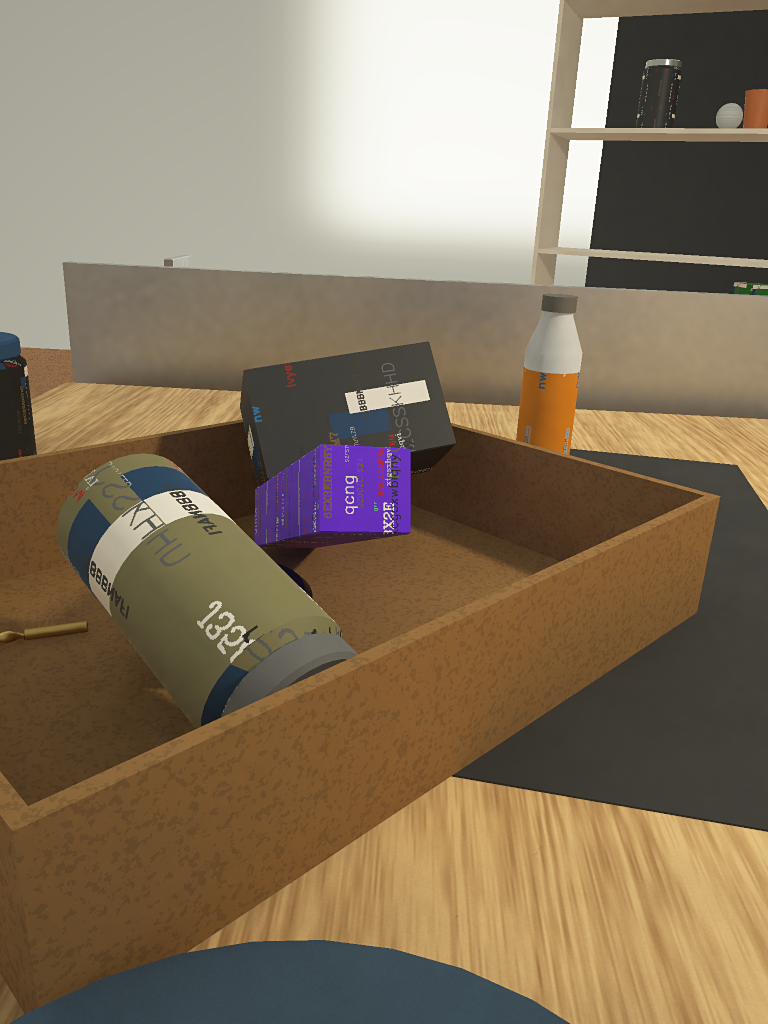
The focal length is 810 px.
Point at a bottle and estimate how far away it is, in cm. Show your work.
Pixel: (551, 377)
Edge pixels: (523, 369), (579, 376)
Apparent size = √((579 − 523)² + (376 − 369)²) = 56 px
Actual size ≈ 5.0 cm
Distance from the camera = focal length × actual size / apparent size = 810 × 5.0 / 56 = 72.3 cm
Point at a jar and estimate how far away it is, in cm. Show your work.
Pixel: (192, 589)
Edge pixels: (127, 637), (253, 541)
Apparent size = √((253 − 127)² + (637 − 541)²) = 158 px
Actual size ≈ 6.3 cm
Distance from the camera = focal length × actual size / apparent size = 810 × 6.3 / 158 = 32.3 cm
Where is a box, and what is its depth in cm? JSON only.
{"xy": [336, 498], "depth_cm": 35.9}
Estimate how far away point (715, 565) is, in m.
0.561
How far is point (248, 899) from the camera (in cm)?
26.9
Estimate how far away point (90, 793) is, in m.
0.212
